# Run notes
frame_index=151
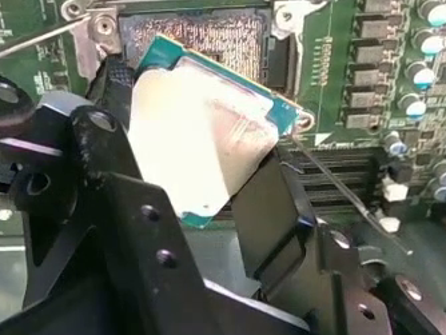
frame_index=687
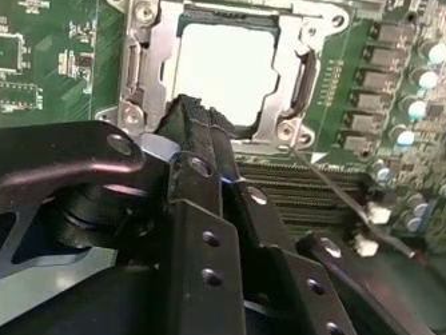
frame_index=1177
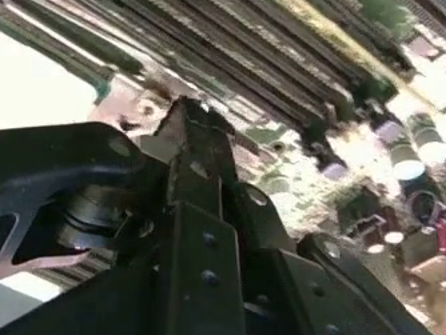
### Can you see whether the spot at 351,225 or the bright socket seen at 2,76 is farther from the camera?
spot at 351,225

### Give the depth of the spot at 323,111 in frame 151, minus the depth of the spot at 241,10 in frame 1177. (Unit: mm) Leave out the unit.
96

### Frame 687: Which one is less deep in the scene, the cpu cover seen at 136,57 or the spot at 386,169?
cpu cover seen at 136,57

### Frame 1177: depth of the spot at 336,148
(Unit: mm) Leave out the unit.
160

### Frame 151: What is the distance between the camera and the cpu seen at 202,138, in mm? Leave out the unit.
143

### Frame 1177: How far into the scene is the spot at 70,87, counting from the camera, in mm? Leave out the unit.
152

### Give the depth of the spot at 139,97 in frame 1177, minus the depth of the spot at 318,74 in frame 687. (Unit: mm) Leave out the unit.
-83

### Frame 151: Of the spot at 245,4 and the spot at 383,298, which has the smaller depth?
spot at 383,298

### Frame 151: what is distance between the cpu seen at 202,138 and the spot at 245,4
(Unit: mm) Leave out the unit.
83

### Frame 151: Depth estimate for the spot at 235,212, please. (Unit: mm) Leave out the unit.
153

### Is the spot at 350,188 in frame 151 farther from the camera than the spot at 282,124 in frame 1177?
Yes

